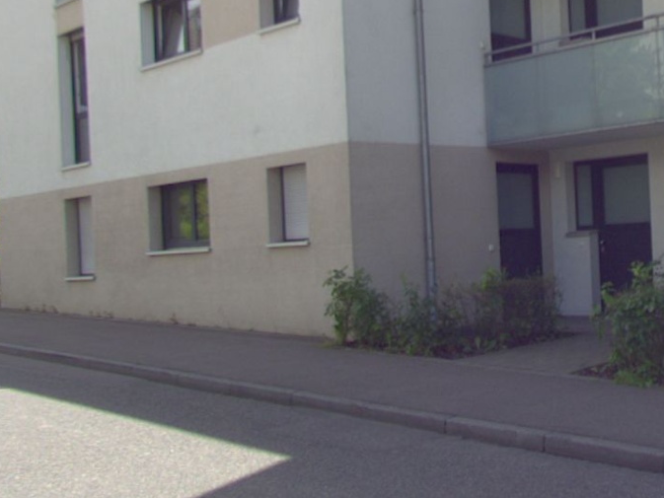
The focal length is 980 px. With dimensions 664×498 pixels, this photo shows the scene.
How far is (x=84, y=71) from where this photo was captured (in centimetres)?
1785

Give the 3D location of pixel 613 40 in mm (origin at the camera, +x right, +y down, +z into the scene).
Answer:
(3519, -2553, 11927)

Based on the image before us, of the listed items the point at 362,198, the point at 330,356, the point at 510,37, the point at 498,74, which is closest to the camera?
the point at 330,356

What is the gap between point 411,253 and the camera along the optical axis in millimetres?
12912

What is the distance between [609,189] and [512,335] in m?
3.79

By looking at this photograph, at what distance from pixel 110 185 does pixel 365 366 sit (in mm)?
8460

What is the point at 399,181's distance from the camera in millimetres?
12817

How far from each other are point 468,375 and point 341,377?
3.96ft

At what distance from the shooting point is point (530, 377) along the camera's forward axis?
29.1ft

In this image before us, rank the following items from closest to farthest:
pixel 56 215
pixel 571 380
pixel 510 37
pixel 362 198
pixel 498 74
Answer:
pixel 571 380, pixel 362 198, pixel 498 74, pixel 510 37, pixel 56 215

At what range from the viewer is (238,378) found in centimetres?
997

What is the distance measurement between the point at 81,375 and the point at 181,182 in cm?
482

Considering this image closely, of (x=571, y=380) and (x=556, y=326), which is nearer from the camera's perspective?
(x=571, y=380)

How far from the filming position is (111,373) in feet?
38.3

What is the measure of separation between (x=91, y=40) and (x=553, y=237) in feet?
28.0

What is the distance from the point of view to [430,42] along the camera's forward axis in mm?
13276

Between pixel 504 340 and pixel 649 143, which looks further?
pixel 649 143

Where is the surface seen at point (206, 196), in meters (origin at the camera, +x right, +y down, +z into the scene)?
(-1.72, -0.74, 14.89)

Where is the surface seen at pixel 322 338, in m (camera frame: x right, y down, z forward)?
(-0.08, 1.09, 12.52)

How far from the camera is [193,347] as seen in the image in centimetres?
1266

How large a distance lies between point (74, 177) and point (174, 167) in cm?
336

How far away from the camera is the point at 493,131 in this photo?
541 inches
